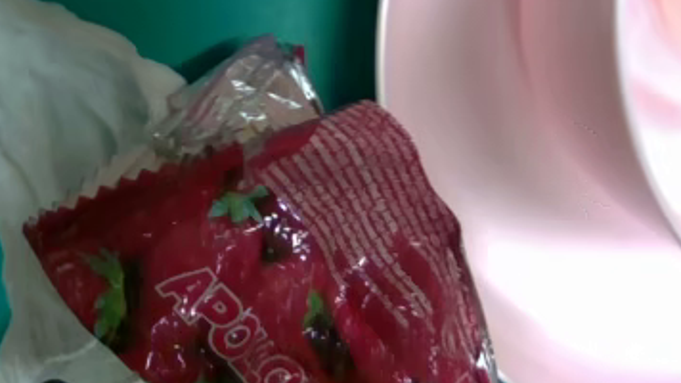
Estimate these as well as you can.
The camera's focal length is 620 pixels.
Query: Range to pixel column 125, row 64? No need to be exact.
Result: Approx. 104 millimeters.
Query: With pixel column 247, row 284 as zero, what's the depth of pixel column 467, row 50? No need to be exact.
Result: Approx. 38 millimeters.
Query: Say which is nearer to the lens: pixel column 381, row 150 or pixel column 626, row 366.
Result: Pixel column 381, row 150.
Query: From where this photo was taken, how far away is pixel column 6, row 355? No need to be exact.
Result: Approx. 100 millimeters.
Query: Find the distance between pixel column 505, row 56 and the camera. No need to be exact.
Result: Approx. 135 millimeters.
